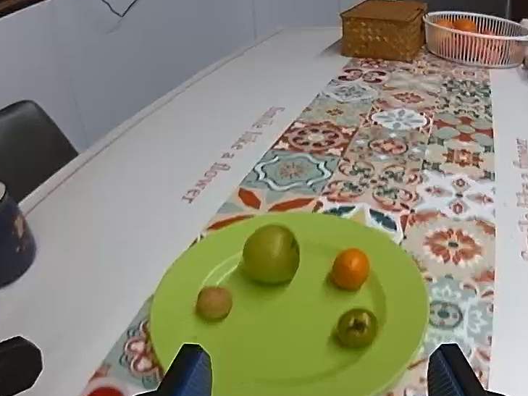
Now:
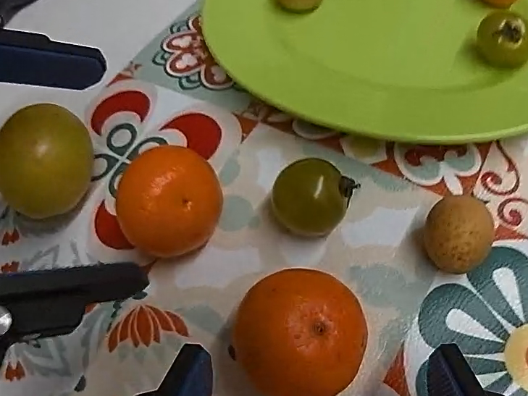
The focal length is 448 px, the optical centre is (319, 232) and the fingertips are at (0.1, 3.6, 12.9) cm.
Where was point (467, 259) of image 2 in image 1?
out of view
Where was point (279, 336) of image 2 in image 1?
out of view
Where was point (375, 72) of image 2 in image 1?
[271, 369]
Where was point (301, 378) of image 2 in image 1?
out of view
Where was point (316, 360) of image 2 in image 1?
out of view
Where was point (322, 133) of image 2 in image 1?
out of view
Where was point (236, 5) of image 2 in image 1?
[173, 316]
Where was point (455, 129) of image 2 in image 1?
out of view
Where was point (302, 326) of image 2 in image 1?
out of view
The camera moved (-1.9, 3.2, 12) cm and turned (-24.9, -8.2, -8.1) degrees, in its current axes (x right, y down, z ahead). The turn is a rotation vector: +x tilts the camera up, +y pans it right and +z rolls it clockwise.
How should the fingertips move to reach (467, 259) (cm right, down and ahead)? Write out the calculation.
Match in image 1: out of view, so can't triangulate
Estimated depth ≈ 14.6 cm
Right of the camera ≈ 5.0 cm
Down from the camera ≈ 0.9 cm
Offset = (right, down, depth) - fingertips = (5.0, 0.9, 14.6) - (0.1, 3.6, 12.9) = (4.9, -2.7, 1.7) cm
Is that point where the fingertips would close? no
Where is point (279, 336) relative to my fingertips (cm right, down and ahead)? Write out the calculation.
Match in image 1: out of view, so can't triangulate
Estimated depth ≈ 12.0 cm
Right of the camera = (x - centre x) * depth / focal length = (279 - 319) * 12.0 / 448 = -1.1 cm
Down from the camera = (y - centre y) * depth / focal length = (336 - 232) * 12.0 / 448 = 2.8 cm
Offset = (right, down, depth) - fingertips = (-1.1, 2.8, 12.0) - (0.1, 3.6, 12.9) = (-1.2, -0.8, -0.9) cm
Is that point where the fingertips would close? yes
